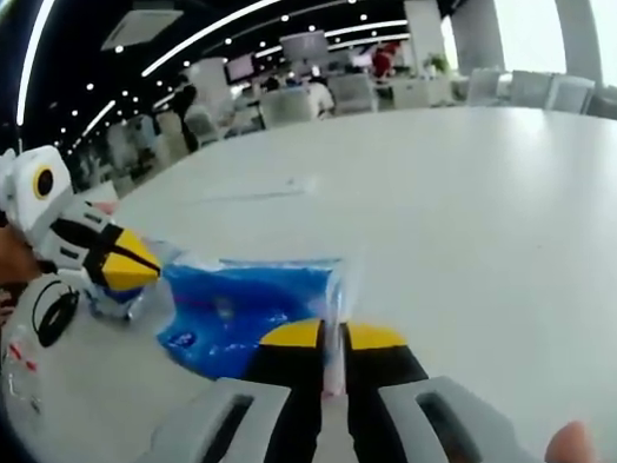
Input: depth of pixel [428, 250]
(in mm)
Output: 179 mm
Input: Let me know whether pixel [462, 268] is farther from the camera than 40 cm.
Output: No
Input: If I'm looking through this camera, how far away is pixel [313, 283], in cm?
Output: 13.8 cm
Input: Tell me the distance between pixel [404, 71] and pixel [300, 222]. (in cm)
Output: 555.5 cm
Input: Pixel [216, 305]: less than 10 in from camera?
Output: Yes
